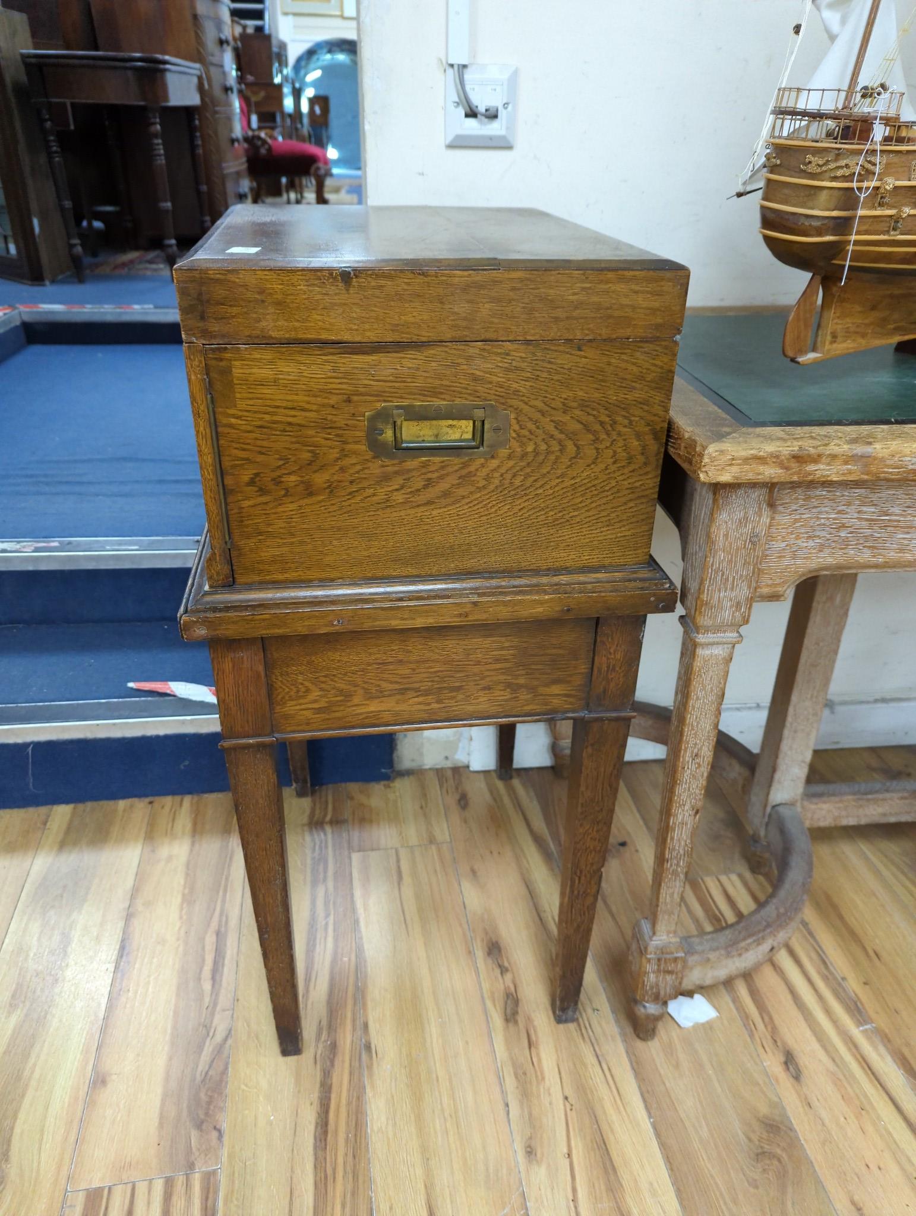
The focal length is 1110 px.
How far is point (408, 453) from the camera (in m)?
0.89
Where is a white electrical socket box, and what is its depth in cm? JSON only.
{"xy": [482, 96], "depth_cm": 125.4}
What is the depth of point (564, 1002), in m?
1.25
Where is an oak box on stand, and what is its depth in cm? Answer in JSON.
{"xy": [425, 504], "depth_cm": 91.7}
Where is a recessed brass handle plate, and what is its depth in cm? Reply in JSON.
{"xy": [436, 429], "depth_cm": 88.5}
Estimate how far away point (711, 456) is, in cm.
89.8
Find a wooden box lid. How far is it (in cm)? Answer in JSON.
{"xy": [420, 279], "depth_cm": 83.0}
